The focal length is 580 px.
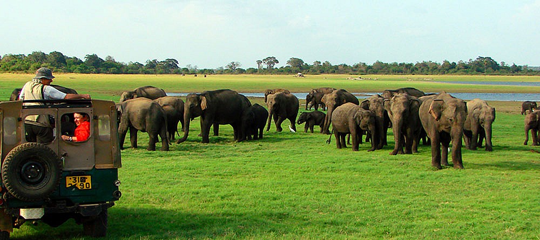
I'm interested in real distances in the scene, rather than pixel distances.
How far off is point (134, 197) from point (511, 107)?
39715 mm

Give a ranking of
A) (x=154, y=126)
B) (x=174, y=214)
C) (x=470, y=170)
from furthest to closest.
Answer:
(x=154, y=126)
(x=470, y=170)
(x=174, y=214)

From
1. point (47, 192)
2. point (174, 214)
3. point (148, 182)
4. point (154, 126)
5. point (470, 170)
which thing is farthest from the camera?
point (154, 126)

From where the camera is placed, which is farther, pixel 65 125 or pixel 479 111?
pixel 479 111

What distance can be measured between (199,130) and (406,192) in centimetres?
1466

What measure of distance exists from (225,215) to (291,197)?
6.04ft

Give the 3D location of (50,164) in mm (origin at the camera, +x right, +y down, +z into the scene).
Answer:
(-2715, 544, 7223)

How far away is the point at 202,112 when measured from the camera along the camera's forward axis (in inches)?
847

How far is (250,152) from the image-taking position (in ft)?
61.0

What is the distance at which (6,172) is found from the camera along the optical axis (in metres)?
7.04

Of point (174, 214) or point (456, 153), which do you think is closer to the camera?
point (174, 214)

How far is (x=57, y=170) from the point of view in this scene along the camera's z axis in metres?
7.27

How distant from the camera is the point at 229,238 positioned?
27.3 feet

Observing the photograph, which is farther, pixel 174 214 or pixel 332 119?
pixel 332 119

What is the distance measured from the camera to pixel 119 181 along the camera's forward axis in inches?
312

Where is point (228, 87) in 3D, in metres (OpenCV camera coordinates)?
(-5.24, -4.08, 74.06)

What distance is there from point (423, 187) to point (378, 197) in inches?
67.9

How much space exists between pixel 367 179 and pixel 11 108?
8.22 meters

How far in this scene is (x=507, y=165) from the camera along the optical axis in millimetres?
15930

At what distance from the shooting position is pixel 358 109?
62.6 ft

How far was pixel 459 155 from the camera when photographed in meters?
15.1

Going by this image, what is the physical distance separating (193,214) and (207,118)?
11.8m

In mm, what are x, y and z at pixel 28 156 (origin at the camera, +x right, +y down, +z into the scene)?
(-2939, 444, 7117)
